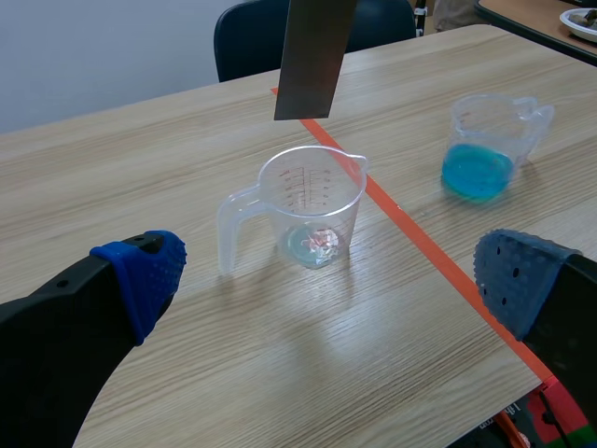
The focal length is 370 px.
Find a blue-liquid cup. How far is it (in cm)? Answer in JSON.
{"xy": [483, 151], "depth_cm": 37.6}
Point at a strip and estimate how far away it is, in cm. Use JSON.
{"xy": [422, 240], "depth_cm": 38.0}
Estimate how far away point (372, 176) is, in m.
0.454
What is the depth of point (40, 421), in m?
0.067
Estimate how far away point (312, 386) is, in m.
0.283
